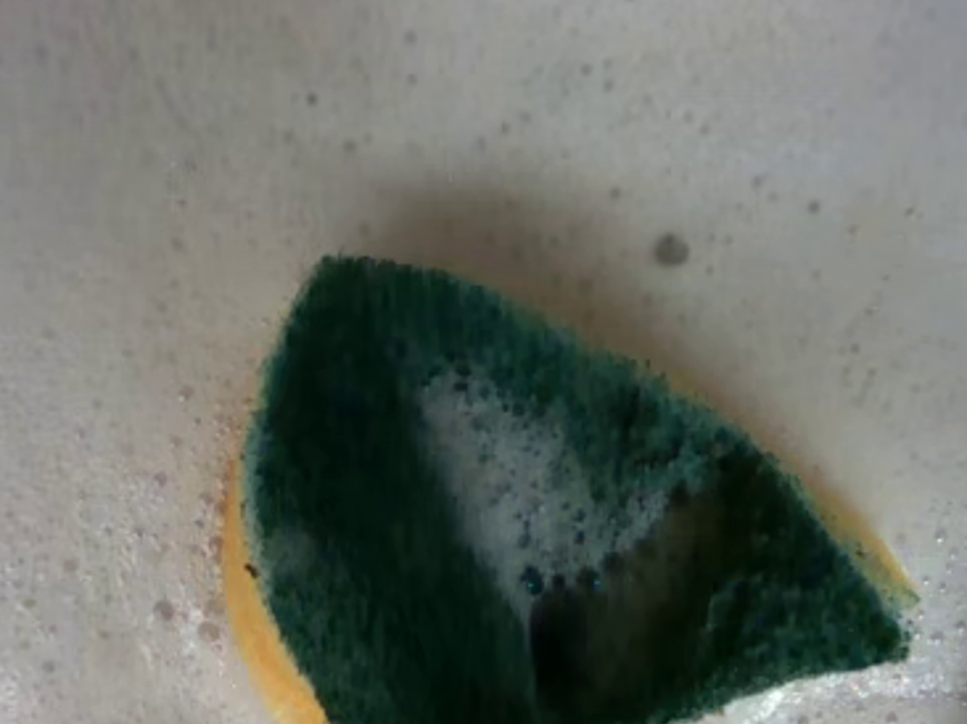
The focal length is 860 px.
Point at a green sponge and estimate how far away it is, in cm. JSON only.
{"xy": [558, 569], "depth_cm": 7.7}
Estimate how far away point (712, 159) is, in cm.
9.6
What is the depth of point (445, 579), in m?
0.075
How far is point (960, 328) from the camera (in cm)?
10.2
